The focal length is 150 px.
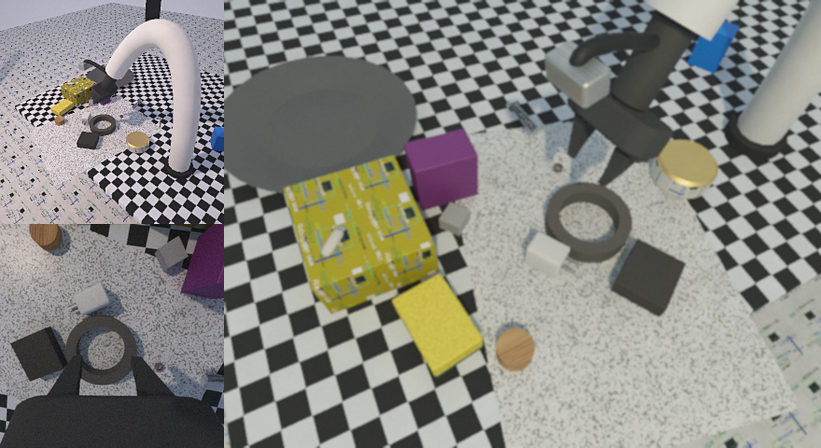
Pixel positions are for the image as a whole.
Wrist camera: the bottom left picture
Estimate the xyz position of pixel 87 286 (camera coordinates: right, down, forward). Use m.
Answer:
(-0.039, -0.077, 0.230)

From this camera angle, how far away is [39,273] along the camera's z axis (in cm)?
22.4

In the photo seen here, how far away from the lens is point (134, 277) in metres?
0.23

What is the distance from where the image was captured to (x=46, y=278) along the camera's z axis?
0.742ft

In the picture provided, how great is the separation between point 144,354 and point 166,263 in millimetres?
136

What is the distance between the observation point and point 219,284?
0.16 metres

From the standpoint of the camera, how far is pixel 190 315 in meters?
0.24

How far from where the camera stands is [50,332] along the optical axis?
9.08 inches

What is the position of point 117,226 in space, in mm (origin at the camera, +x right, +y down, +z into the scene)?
(8, -159, 217)

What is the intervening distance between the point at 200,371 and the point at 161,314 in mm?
115

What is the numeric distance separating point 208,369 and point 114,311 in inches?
7.05

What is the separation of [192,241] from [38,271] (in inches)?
9.14

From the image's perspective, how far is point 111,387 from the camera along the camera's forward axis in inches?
10.25

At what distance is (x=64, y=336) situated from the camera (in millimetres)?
243
